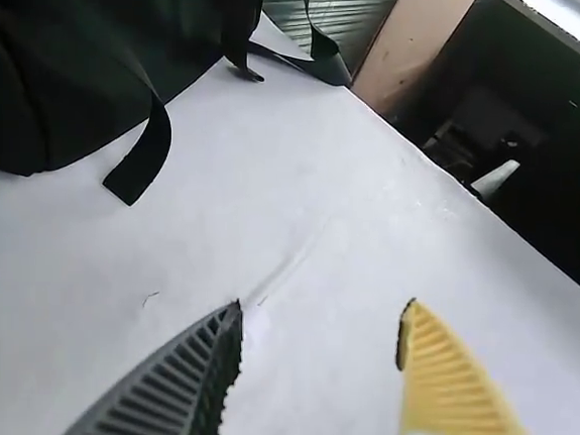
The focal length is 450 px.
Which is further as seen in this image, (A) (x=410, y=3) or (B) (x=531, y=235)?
(A) (x=410, y=3)

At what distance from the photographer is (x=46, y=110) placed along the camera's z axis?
10.13 inches

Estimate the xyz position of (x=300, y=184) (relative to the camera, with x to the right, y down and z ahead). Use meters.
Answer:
(0.008, -0.027, 0.366)

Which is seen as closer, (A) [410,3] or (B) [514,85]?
(A) [410,3]

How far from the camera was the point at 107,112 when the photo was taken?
0.291 m

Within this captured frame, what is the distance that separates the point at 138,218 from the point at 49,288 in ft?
0.223

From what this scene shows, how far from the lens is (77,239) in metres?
0.259

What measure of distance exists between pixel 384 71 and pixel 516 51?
0.518 m

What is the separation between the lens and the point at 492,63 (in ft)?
4.455

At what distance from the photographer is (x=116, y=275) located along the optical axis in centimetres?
25.5

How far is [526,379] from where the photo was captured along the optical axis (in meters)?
0.331

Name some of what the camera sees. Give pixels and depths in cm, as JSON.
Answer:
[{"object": "black bag", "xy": [56, 57], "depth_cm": 24.6}]

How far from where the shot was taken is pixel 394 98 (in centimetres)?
120.9

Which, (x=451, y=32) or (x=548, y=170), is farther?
(x=451, y=32)

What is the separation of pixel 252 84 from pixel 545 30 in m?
1.145

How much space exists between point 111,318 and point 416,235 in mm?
249

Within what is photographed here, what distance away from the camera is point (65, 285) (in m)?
0.239

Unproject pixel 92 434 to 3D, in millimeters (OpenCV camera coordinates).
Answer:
(-34, 37, 77)
